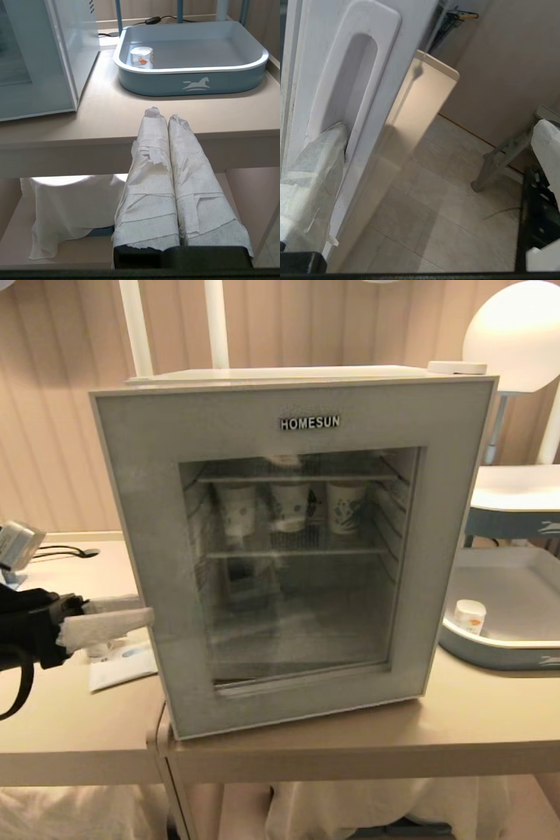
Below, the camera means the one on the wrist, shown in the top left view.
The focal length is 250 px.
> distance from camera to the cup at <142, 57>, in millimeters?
564
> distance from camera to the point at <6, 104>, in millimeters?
485
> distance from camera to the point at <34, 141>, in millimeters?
452
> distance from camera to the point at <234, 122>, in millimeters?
455
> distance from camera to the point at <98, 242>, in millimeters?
812
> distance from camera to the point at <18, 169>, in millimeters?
504
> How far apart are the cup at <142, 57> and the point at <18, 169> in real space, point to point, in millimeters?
350
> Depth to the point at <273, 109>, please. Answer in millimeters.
476
